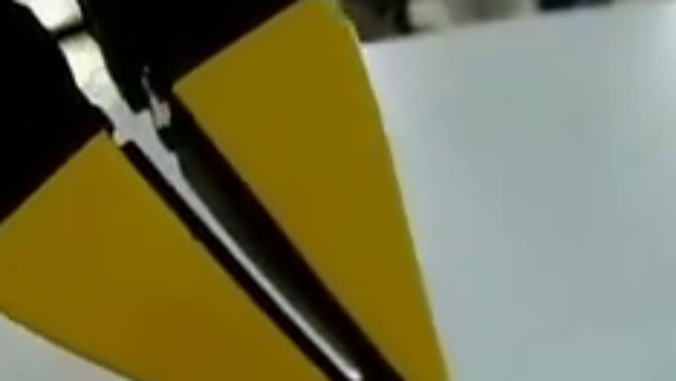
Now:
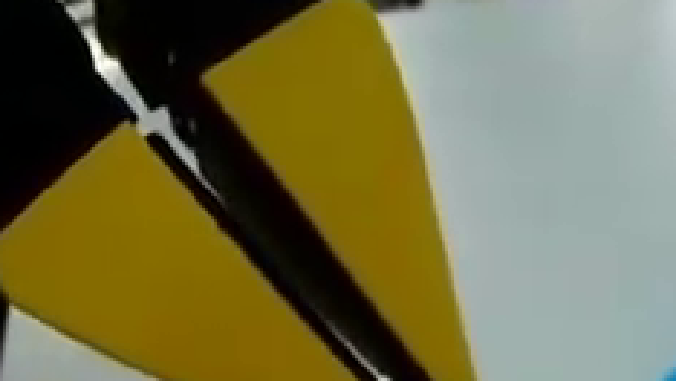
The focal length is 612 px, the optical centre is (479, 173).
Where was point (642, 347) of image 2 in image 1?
out of view
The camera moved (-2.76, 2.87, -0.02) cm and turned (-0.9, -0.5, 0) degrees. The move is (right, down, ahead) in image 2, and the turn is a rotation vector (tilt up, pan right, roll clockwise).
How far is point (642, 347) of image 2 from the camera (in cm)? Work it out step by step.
Same point in image 1: out of view, so can't triangulate
Depth ≈ 28.1 cm
